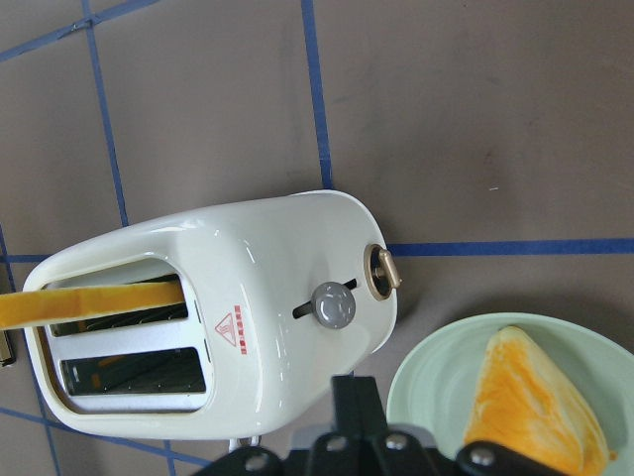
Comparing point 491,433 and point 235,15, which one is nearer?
point 491,433

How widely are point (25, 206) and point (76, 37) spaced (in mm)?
226

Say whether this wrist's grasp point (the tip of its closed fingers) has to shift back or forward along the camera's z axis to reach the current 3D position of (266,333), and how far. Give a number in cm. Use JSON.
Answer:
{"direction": "forward", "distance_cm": 6.3}

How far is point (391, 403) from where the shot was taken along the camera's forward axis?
0.365 meters

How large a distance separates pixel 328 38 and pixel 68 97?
0.310m

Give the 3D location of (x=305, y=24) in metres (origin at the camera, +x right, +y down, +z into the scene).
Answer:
(-0.010, -0.166, 0.357)

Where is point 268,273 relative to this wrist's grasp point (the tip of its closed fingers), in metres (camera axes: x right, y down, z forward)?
(-0.036, -0.040, 0.067)

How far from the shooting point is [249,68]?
15.25 inches

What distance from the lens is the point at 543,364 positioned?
0.992ft

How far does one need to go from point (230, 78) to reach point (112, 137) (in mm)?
161

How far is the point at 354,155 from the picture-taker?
14.20 inches

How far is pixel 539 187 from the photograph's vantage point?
12.09 inches

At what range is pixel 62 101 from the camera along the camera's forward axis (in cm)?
49.8

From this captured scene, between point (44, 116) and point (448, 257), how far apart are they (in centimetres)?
46.7

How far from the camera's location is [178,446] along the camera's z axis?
0.533 meters

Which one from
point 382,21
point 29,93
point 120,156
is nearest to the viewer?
point 382,21

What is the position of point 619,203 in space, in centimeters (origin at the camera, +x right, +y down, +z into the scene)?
(18.9, -2.2, 28.8)

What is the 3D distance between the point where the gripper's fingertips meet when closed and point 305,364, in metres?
0.077

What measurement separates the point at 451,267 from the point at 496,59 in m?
0.147

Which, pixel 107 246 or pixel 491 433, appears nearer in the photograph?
pixel 107 246

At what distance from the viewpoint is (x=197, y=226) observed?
23.8cm

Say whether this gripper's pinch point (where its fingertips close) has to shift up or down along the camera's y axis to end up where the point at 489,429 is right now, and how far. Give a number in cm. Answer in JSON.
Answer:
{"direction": "down", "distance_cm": 7.1}

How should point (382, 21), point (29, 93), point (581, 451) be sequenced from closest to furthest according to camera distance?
point (581, 451), point (382, 21), point (29, 93)

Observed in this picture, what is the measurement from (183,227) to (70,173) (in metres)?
0.351

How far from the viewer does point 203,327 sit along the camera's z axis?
242mm

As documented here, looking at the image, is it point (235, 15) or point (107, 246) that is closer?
point (107, 246)

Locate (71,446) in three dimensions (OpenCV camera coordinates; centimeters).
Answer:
(-34.6, 29.2, 64.1)
